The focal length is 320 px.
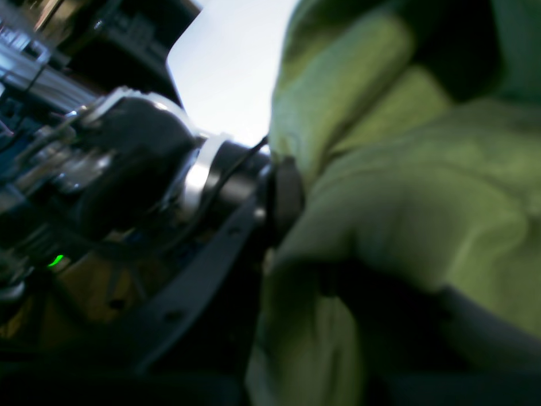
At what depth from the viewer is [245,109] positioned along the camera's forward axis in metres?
0.428

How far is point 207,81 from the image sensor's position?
51.7 cm

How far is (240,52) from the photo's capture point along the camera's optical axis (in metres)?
0.487

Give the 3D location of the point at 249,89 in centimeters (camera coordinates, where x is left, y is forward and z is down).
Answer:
(2.7, 43.9, -15.6)

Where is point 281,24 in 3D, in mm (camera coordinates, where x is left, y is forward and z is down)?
(-17, 443, -251)

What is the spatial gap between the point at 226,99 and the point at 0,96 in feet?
1.378

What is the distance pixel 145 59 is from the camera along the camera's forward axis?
1.067m

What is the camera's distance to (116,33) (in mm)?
1015

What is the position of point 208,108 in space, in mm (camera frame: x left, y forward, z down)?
(91, 489, -142)

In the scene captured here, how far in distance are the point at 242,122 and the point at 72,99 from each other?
1.442 ft

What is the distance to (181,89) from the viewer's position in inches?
22.27

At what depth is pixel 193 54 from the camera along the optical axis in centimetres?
58.3

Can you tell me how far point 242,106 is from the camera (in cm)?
43.4

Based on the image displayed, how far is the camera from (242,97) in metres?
0.442

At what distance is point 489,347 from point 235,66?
49.6 cm
